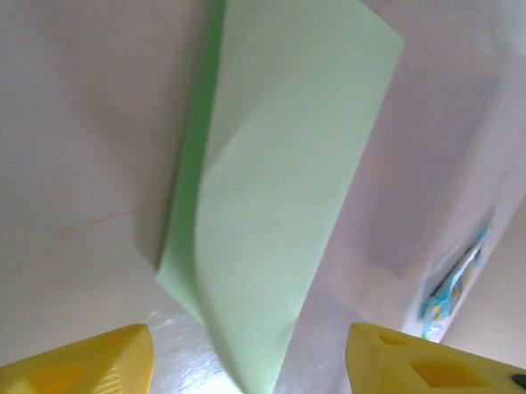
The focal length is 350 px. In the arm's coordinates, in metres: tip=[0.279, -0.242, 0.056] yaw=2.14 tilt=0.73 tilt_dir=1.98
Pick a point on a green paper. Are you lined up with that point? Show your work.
Green paper: pixel (306, 66)
Going straight down, the gripper lands at: (171, 269)
Gap right in the picture ≈ 0.061 m
Gap up in the picture ≈ 0.057 m
Picture right, in the arm's axes = (cos(yaw), sin(yaw)) = (cos(2.14), sin(2.14)) = (-0.539, 0.842)
Picture up, in the arm's axes = (-sin(yaw), cos(yaw)) = (-0.842, -0.539)
Move = gap right × picture right + gap up × picture up = 0.061 × (-0.539, 0.842) + 0.057 × (-0.842, -0.539) = (-0.081, 0.021) m
Target = tip + move = (0.279, -0.242) + (-0.081, 0.021) = (0.198, -0.221) m
Distance to move = √((-0.081)² + 0.021²) = 0.084 m
Lined up (within 0.02 m)? 0.084 ≥ 0.02, so no
